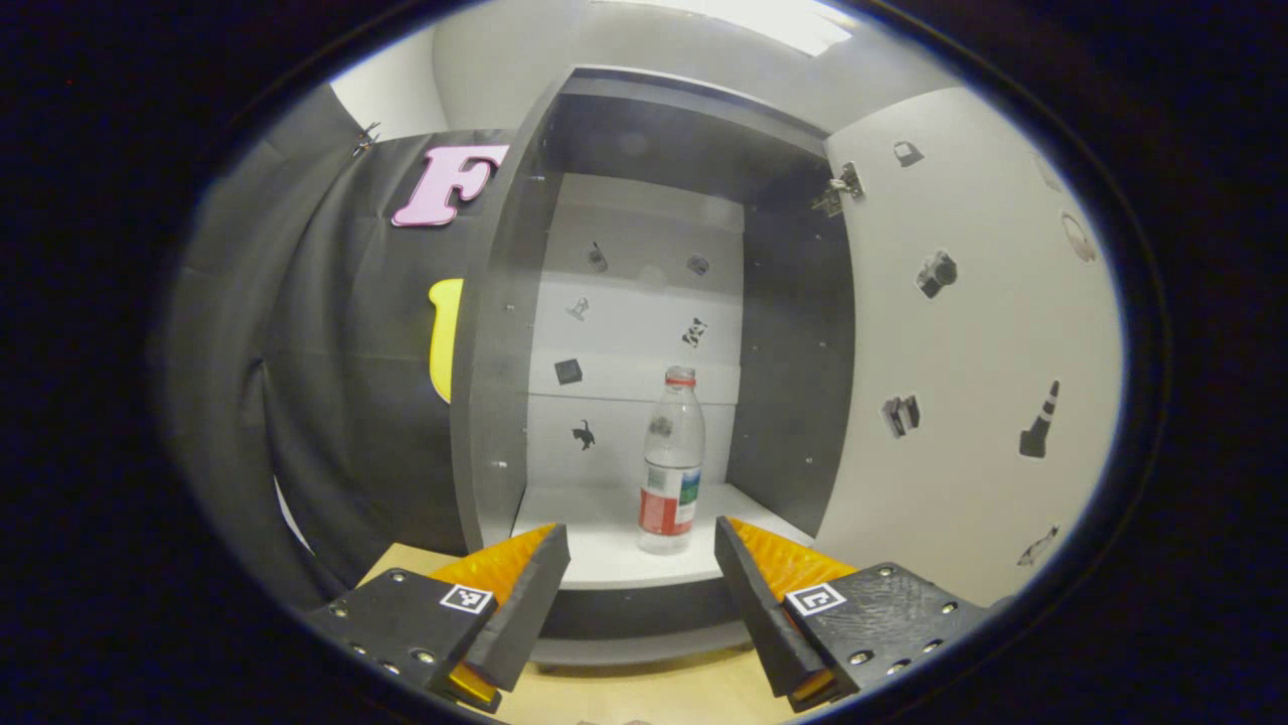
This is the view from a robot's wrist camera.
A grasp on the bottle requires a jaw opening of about 6 cm.
